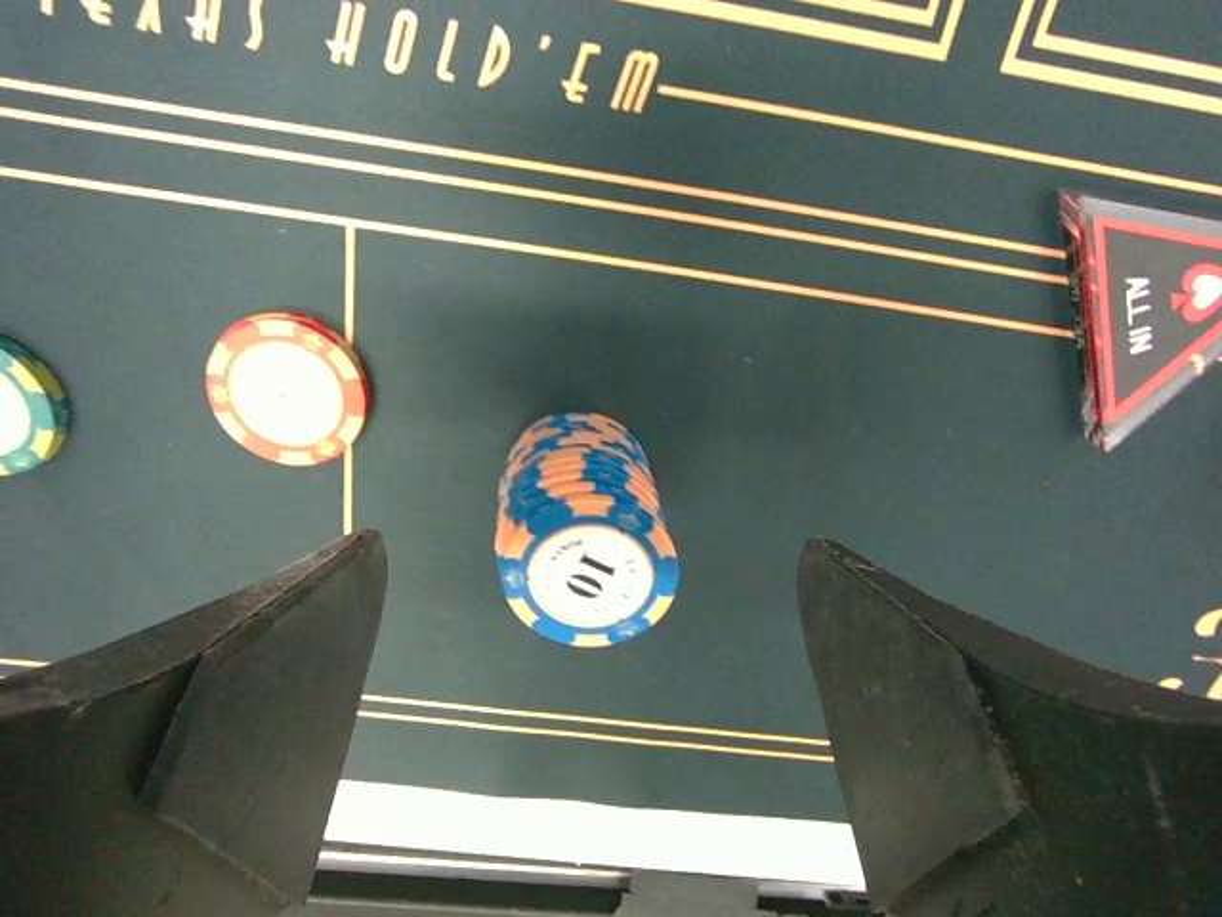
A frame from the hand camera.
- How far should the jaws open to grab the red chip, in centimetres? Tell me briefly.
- Just about 4 cm.
